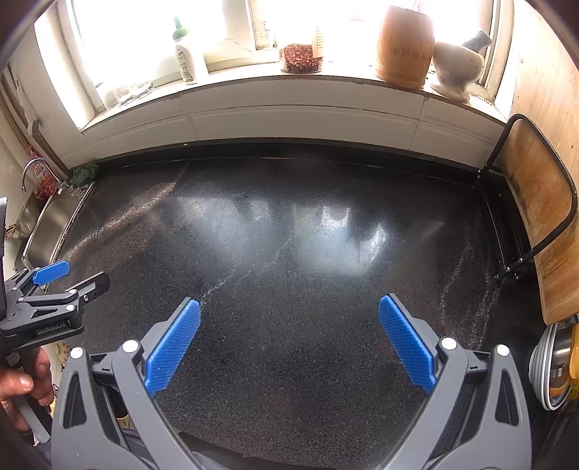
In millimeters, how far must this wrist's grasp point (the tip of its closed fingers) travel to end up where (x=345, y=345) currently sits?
171

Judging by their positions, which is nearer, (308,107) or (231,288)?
(231,288)

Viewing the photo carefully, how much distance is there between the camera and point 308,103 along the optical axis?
328mm

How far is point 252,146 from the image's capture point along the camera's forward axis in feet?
1.36

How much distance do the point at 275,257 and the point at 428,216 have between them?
0.27 meters

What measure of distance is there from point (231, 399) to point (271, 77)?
1.562 ft

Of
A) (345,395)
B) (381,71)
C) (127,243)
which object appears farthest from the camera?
(127,243)

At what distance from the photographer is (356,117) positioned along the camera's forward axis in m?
0.33

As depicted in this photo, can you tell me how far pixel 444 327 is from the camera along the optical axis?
0.24m

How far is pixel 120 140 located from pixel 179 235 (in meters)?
0.38

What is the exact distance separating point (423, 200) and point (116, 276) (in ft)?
1.95

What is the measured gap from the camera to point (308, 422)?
0.20 m

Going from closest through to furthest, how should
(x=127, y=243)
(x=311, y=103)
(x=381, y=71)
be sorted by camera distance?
(x=381, y=71)
(x=311, y=103)
(x=127, y=243)

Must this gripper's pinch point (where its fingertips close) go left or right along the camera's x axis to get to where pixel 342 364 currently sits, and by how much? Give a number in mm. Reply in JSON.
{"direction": "right", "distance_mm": 63}

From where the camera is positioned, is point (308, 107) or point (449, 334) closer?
point (449, 334)

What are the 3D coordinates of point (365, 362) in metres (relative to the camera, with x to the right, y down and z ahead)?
(0.094, 0.158, 0.237)

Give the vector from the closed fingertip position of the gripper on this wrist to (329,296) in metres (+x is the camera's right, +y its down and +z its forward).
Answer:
(0.049, 0.042, 0.157)

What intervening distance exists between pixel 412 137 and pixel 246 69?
334 mm

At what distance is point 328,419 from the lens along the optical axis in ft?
0.66

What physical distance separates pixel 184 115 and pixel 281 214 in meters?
0.30

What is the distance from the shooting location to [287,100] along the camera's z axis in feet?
1.07

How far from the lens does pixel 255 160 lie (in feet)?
1.42

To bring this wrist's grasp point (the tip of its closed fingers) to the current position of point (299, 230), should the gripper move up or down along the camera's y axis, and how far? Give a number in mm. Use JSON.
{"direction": "up", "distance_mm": 47}

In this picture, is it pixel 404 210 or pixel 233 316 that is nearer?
pixel 233 316

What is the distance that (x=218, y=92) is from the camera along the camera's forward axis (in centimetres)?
32.3

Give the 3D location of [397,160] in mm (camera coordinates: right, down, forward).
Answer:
(203, -147, 373)

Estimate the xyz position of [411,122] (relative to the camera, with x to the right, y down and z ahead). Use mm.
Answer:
(211, -201, 308)
